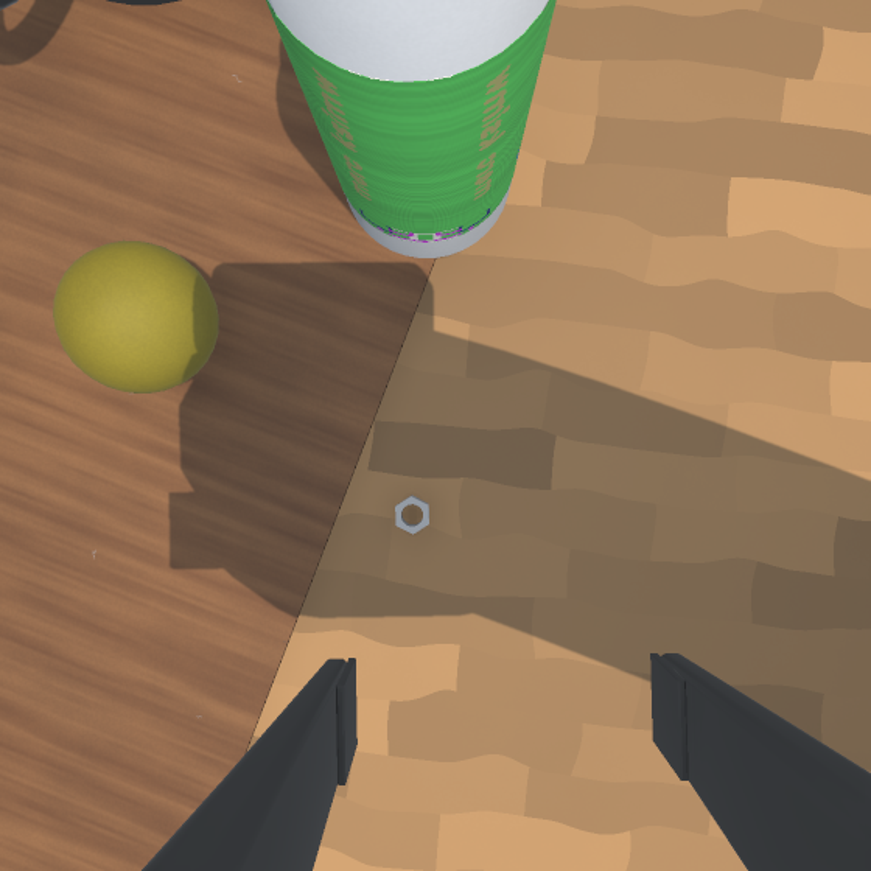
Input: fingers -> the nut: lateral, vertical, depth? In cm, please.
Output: left by 2.2cm / up by 2.5cm / forward by 6.5cm
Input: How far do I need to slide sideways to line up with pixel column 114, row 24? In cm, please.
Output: left by 11.0cm
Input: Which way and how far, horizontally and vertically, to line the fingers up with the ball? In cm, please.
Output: left by 8.5cm / up by 7.9cm
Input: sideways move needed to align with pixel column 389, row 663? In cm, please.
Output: left by 2.8cm
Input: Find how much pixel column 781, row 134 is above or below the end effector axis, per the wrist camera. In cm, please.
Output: up by 14.1cm
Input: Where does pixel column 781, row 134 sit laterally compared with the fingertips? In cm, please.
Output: right by 8.9cm
